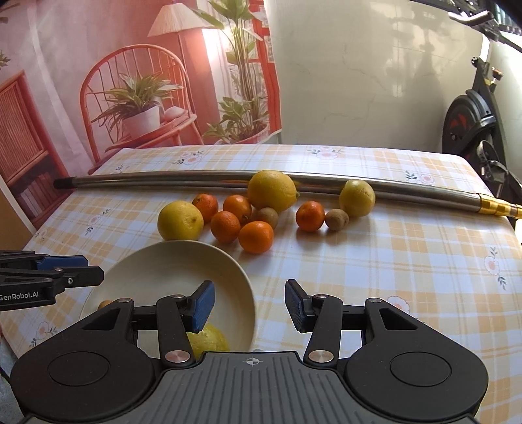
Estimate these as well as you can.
If this photo were mirrored by mistake, on which side of the yellow-green round fruit at (358, 195) would the lemon at (180, 221) appear, right or left? right
Would the claim 'the yellow-green round fruit at (358, 195) sits to the left of the lemon at (180, 221) from the camera's view' be accurate? no
